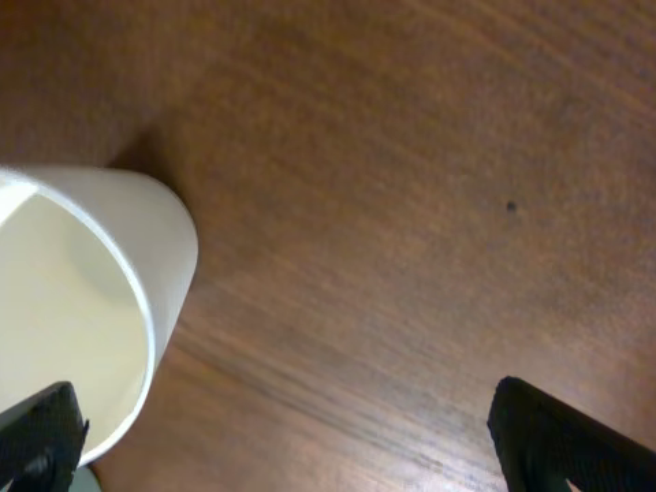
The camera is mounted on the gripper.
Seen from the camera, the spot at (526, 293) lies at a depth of 18.5 cm.
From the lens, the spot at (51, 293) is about 15.8 cm away.
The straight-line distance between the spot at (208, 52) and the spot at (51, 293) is 10.7 cm.
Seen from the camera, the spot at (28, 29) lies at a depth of 15.5 cm.
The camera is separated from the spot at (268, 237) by 17.7 cm.
